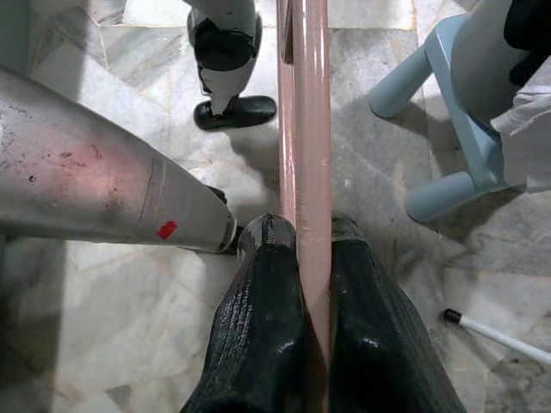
<question>From where the camera stands, is the point at (65, 125) or the point at (355, 67) closer?</question>
<answer>The point at (65, 125)</answer>
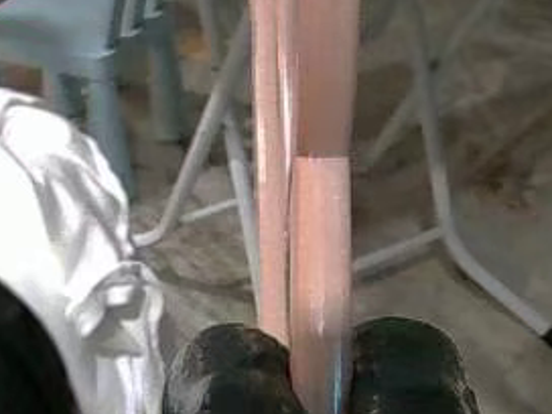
<question>From where the camera stands, is the point at (325, 354) or the point at (486, 341) closer?</question>
<answer>The point at (325, 354)</answer>
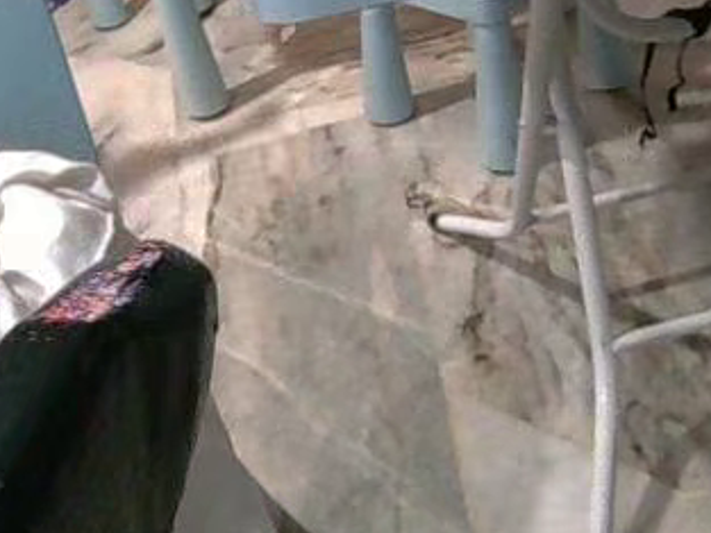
<question>From where the camera stands, is the point at (498, 409) or the point at (228, 193) closer?</question>
<answer>The point at (498, 409)</answer>
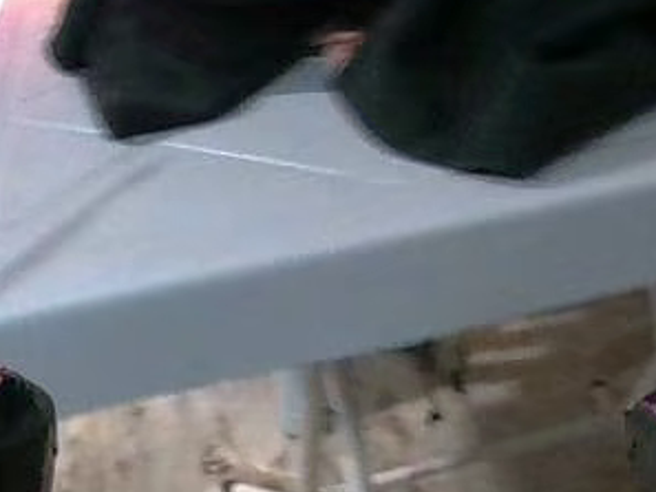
<question>From where the camera stands, is the point at (374, 31) or the point at (115, 314) closer?</question>
<answer>The point at (115, 314)</answer>
